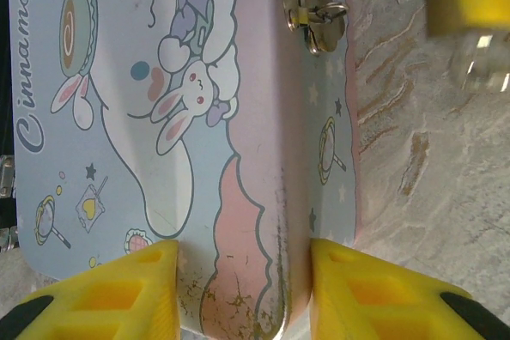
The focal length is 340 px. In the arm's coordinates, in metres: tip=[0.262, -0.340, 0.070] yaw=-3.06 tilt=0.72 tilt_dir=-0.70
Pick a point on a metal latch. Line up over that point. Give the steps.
Metal latch: pixel (311, 7)
Spot straight below the gripper: (240, 258)
Offset right in the image ~ 0.018 m
Offset up in the image ~ 0.070 m
Image right, in the arm's axes = (cos(yaw), sin(yaw)) = (cos(-3.06), sin(-3.06)) = (-0.997, -0.082)
Image up, in the arm's axes = (-sin(yaw), cos(yaw)) = (0.082, -0.997)
Move = offset right * image right + offset up * image up = 0.018 * (-0.997, -0.082) + 0.070 * (0.082, -0.997) = (-0.012, -0.071) m
Goal = tip + move = (0.262, -0.340) + (-0.012, -0.071) = (0.250, -0.411) m
Distance to move = sqrt((-0.012)**2 + (-0.071)**2) = 0.072 m
Lined up before the move (within 0.02 m)? 0.072 >= 0.02, so no
